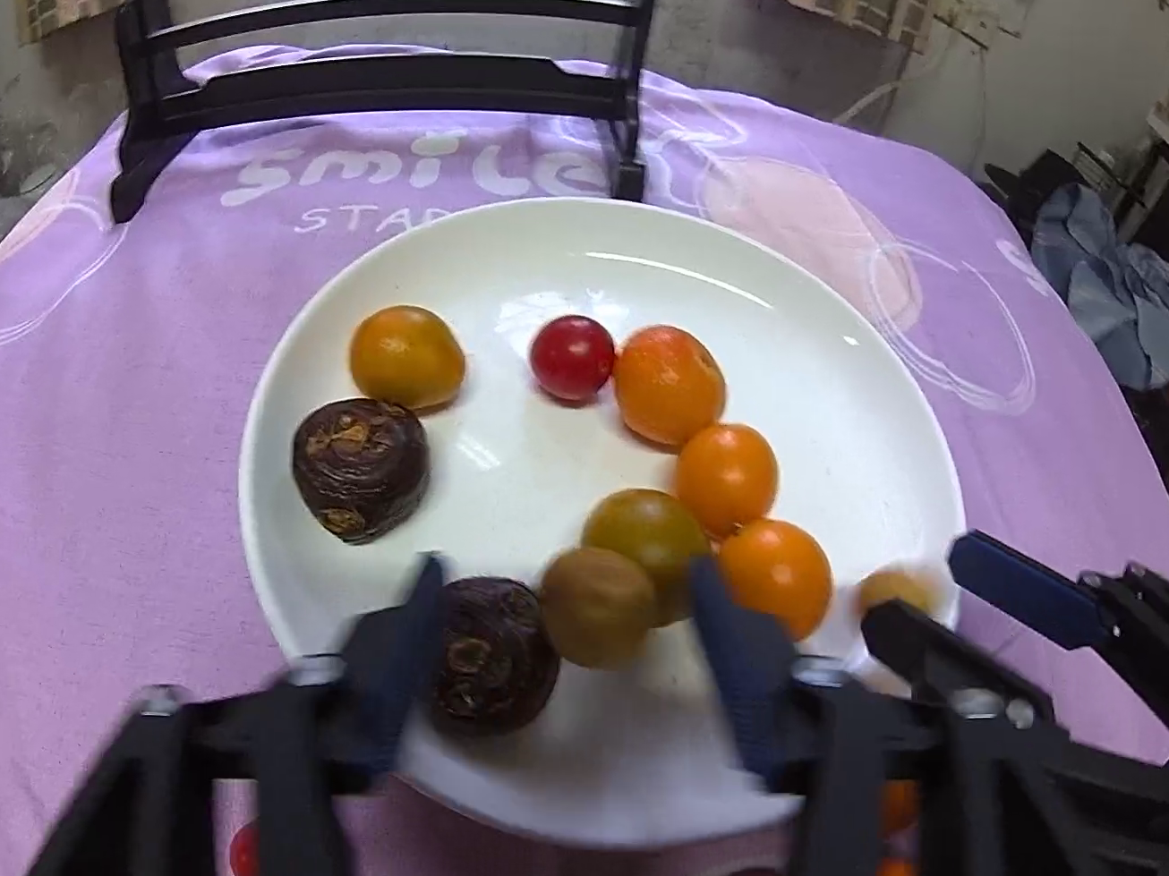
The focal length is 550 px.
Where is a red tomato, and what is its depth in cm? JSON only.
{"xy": [572, 355], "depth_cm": 19.0}
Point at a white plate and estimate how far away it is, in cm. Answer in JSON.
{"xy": [627, 759], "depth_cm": 13.1}
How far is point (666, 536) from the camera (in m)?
0.14
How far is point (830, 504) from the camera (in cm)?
19.6
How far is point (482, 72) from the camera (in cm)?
29.8
